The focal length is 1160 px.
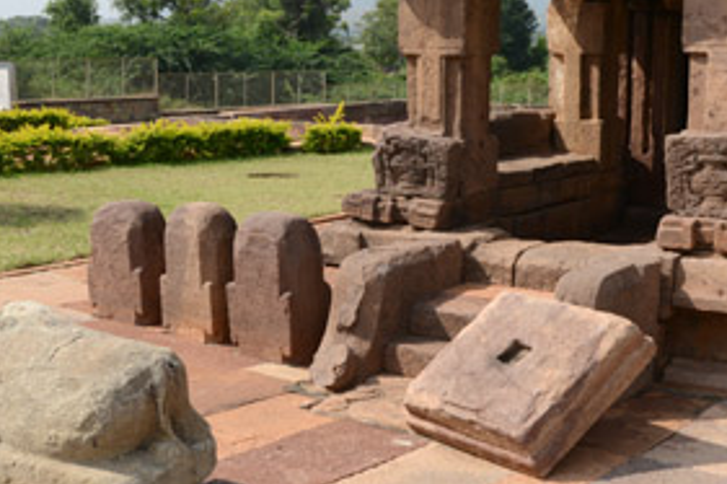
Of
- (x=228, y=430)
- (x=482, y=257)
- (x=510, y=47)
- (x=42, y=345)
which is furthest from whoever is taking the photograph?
(x=510, y=47)

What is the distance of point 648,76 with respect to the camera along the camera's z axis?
893cm

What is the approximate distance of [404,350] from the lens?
544 cm

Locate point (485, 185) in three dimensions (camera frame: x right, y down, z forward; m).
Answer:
(0.70, -0.33, 6.63)

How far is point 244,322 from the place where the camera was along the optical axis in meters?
6.04

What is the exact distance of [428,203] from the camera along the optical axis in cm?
629

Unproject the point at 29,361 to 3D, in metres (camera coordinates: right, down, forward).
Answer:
(-0.91, 0.32, 3.16)

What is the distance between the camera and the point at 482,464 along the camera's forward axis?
4441 mm

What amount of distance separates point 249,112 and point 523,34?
2773 cm

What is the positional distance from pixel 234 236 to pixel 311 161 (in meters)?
11.2

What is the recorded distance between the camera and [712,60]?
18.1 feet

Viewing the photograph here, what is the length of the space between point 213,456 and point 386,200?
11.1 ft

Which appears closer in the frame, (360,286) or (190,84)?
(360,286)

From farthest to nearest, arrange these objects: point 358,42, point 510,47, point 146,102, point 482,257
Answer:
point 358,42
point 510,47
point 146,102
point 482,257

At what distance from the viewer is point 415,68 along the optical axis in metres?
6.48

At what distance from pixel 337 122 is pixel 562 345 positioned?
50.8ft

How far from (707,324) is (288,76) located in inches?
1094

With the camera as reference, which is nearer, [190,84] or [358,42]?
[190,84]

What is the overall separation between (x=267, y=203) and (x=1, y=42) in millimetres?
28363

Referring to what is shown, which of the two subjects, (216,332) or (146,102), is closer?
(216,332)

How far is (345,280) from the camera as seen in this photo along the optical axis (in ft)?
18.0

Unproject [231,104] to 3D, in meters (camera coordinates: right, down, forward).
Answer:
(-3.62, -3.77, 31.61)

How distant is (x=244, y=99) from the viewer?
31.6 metres
